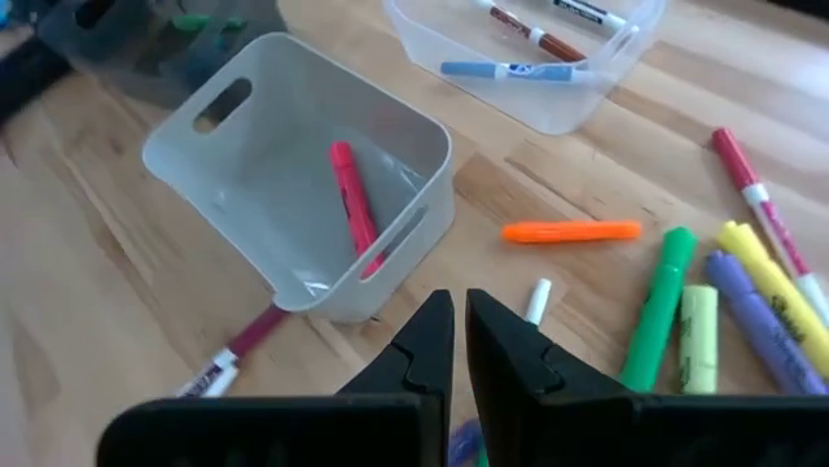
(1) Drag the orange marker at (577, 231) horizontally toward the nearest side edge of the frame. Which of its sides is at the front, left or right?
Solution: right
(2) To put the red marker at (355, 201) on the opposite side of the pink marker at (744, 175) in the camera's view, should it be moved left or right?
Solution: right
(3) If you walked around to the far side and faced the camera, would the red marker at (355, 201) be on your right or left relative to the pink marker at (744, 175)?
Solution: right
